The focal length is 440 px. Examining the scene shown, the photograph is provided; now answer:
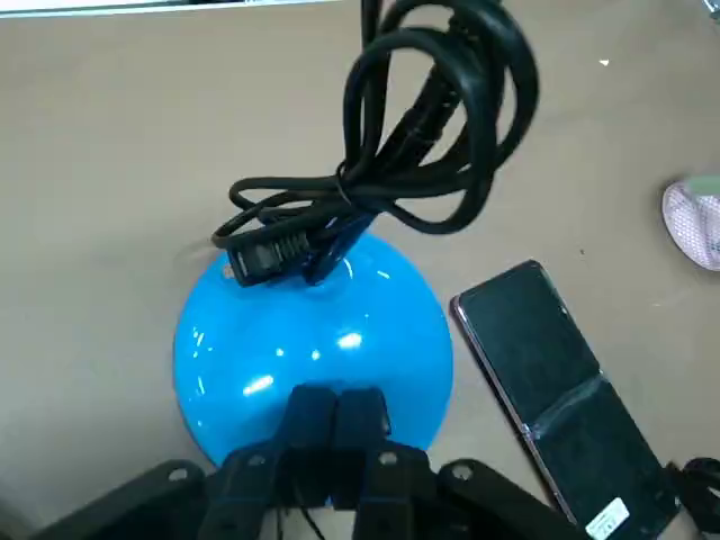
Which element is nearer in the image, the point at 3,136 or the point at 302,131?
the point at 3,136

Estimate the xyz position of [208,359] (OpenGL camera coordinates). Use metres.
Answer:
(-0.069, -0.038, -0.194)

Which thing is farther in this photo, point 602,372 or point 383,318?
point 602,372

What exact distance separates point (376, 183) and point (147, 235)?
0.464ft

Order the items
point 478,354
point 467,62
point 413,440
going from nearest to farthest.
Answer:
point 467,62 → point 413,440 → point 478,354

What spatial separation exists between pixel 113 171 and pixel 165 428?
0.129 metres

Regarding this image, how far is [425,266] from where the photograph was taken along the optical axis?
26.0cm

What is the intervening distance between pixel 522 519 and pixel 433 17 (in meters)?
0.362

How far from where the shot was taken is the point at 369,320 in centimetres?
22.7

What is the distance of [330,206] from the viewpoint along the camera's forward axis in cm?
14.2

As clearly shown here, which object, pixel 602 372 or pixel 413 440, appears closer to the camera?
pixel 413 440

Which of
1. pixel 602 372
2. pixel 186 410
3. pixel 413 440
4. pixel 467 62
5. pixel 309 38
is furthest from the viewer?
pixel 309 38

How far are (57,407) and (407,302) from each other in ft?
0.544

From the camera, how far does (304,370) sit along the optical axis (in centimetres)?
20.8

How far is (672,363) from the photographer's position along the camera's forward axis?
0.982ft

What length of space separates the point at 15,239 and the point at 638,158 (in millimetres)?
436

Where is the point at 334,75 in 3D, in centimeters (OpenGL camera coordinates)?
(-1.9, 13.2, -28.7)

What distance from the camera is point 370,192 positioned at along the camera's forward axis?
12.4 centimetres

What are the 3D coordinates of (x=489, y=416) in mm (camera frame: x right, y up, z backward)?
(70, -79, -241)

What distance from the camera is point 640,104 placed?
39.7 cm

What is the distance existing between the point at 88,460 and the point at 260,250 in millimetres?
112

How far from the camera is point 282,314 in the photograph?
209 mm

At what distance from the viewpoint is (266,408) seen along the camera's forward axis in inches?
7.75
